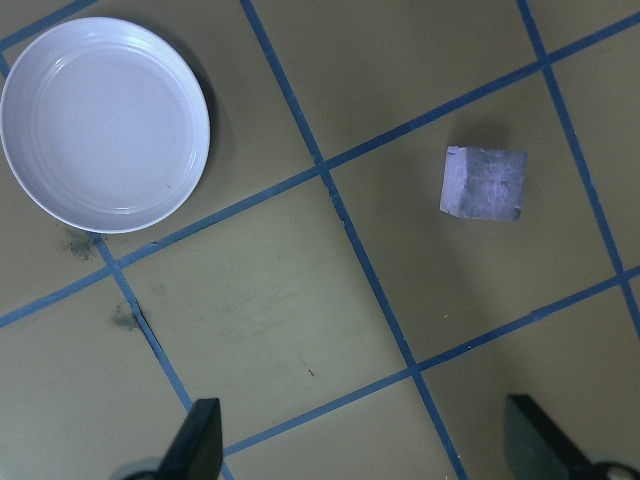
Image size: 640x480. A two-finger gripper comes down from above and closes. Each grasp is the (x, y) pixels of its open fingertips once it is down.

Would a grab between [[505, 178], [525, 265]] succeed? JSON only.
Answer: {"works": false, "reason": "finger_hits_object"}

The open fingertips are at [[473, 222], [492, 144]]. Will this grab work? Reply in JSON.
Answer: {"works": true}

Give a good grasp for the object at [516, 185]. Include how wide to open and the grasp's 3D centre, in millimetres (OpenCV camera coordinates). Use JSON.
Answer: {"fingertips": [[469, 137], [491, 227]], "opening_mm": 89, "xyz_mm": [148, -52, 441]}

